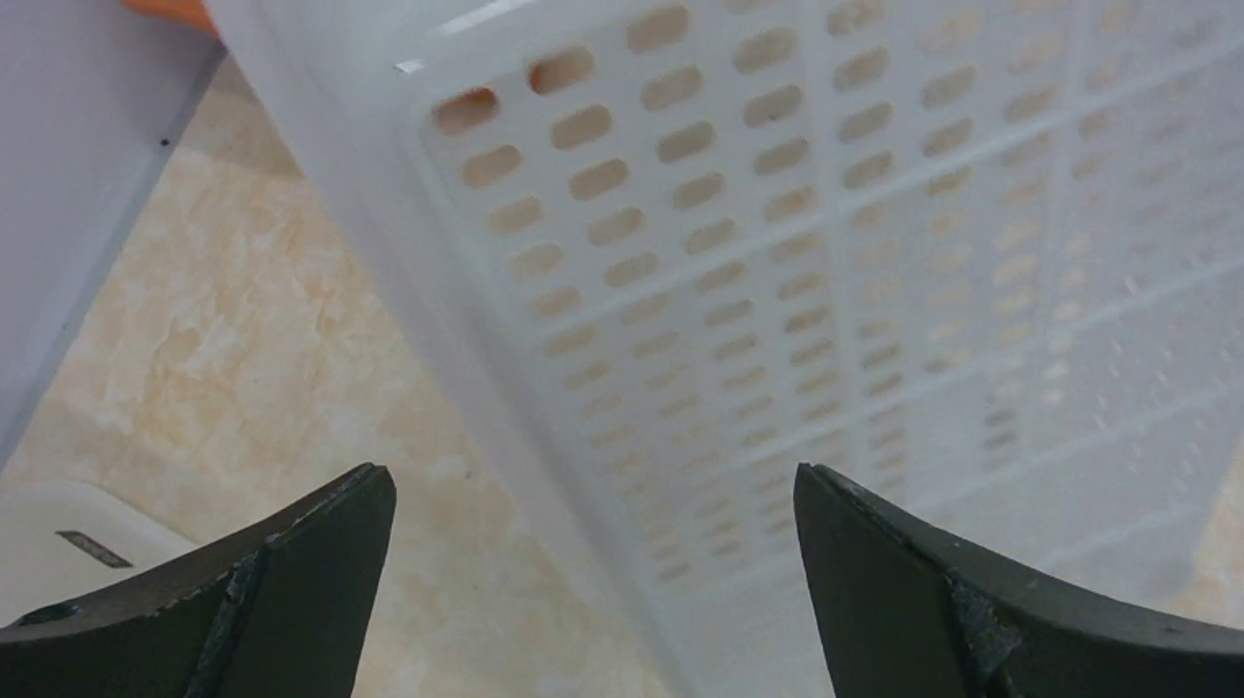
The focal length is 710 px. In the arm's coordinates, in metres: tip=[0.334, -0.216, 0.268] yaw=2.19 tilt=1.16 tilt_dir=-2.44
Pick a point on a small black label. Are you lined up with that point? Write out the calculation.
Small black label: at (79, 539)
Spot straight below the gripper: (683, 556)
Offset right in the image ~ -0.324 m
Offset up in the image ~ 0.007 m
Image right, in the arm's axes = (cos(yaw), sin(yaw)) = (cos(2.19), sin(2.19)) = (-0.580, 0.814)
Image up, in the arm's axes = (-sin(yaw), cos(yaw)) = (-0.814, -0.580)
Move = offset right * image right + offset up * image up = -0.324 * (-0.580, 0.814) + 0.007 * (-0.814, -0.580) = (0.182, -0.268) m
Target = tip + move = (0.334, -0.216) + (0.182, -0.268) = (0.516, -0.484) m
Length of the move = sqrt(0.182**2 + (-0.268)**2) = 0.324 m
Lined up (within 0.02 m)? 0.324 >= 0.02, so no
